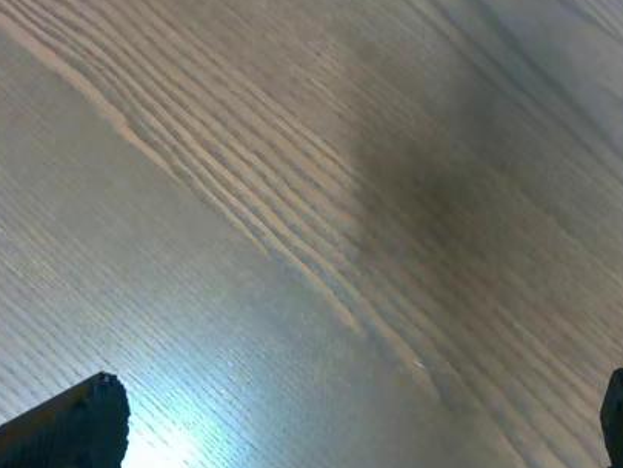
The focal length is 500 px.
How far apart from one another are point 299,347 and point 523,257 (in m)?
0.158

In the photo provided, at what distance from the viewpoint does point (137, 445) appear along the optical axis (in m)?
0.300

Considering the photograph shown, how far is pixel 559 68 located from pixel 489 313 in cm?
18.4

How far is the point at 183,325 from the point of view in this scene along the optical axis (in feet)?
1.020

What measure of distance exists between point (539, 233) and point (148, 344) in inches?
10.20

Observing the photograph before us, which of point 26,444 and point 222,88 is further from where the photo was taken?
point 222,88

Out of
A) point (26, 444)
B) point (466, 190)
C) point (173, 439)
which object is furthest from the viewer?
point (466, 190)

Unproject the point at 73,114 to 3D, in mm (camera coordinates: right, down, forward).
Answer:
(-152, -76, 330)

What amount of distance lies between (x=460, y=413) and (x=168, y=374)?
0.589 feet

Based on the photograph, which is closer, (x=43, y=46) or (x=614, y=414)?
(x=614, y=414)

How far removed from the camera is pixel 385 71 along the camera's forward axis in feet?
1.113

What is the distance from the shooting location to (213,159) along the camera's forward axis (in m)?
0.327

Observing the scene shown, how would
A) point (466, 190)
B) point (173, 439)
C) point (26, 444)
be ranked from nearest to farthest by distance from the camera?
point (26, 444), point (173, 439), point (466, 190)

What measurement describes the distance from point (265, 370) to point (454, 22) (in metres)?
0.270

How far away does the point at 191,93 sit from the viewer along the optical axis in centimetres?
33.4

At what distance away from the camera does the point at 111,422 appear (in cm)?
9.5

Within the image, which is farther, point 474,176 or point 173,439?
point 474,176

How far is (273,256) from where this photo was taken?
31.8 cm

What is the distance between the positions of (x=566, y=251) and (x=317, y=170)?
0.577ft

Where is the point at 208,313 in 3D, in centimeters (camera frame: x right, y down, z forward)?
(-6.2, 4.8, 31.2)

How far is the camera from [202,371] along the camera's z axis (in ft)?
1.007

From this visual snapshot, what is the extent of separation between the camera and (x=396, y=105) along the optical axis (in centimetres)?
33.5

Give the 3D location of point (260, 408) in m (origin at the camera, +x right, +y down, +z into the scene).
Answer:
(-0.030, 0.104, 0.304)
